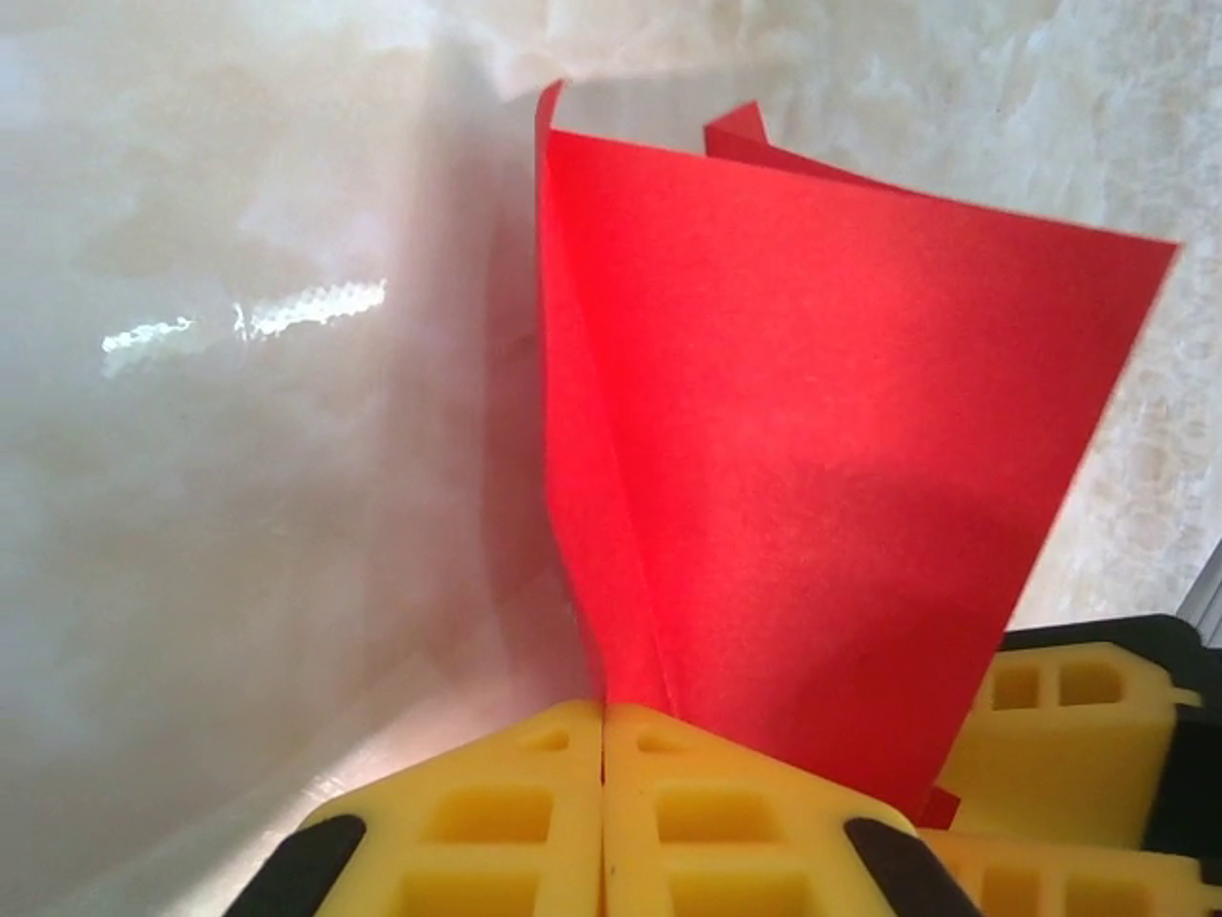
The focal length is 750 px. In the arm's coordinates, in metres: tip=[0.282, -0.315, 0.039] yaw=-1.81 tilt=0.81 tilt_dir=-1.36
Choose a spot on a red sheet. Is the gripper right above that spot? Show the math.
Red sheet: pixel (821, 459)
Where the gripper would land: (494, 681)
Offset right in the picture ≈ 0.040 m
Offset up in the picture ≈ 0.033 m
Picture right, in the arm's axes = (cos(yaw), sin(yaw)) = (cos(-1.81), sin(-1.81)) = (-0.237, -0.972)
Picture up, in the arm's axes = (-sin(yaw), cos(yaw)) = (0.972, -0.237)
Move = offset right × picture right + offset up × picture up = 0.040 × (-0.237, -0.972) + 0.033 × (0.972, -0.237) = (0.023, -0.047) m
Target = tip + move = (0.282, -0.315) + (0.023, -0.047) = (0.305, -0.362) m
Distance to move = √(0.023² + (-0.047)²) = 0.052 m
Lined up (within 0.02 m)? 0.052 ≥ 0.02, so no
